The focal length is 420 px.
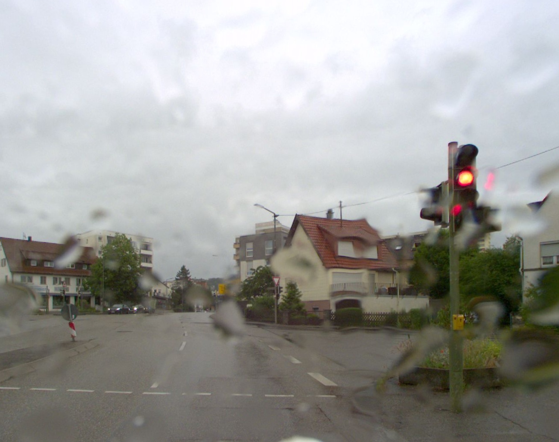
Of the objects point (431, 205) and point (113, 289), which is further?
point (113, 289)

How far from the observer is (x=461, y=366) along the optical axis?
6796mm

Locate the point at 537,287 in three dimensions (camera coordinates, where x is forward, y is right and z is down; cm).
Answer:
(2203, 1278, 340)

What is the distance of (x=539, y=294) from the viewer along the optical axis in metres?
24.3

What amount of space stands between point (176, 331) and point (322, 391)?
1540 cm

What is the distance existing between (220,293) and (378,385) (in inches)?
2195

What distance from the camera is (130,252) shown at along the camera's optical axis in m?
71.0

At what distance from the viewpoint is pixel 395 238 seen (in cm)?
6127

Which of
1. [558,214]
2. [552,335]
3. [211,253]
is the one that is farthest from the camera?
[211,253]

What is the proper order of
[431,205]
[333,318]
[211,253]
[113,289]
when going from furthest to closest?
[113,289] → [211,253] → [333,318] → [431,205]

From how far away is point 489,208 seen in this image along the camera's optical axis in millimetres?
5610

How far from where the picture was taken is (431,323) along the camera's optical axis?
8.30 meters

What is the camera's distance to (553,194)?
25.0 m

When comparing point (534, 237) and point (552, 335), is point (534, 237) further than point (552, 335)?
Yes

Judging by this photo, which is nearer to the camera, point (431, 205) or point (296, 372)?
point (431, 205)

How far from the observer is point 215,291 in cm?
4994

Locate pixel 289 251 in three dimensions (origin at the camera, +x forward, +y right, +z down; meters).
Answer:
(38.12, 0.72, 2.81)

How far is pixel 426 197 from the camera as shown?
250 inches

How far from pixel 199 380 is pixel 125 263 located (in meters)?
67.3

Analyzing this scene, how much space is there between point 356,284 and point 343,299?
2.84m

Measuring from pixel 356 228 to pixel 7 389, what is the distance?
3500 centimetres

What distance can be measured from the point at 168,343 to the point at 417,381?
10.5 meters

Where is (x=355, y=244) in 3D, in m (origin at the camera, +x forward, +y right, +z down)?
(35.70, 6.09, 2.06)
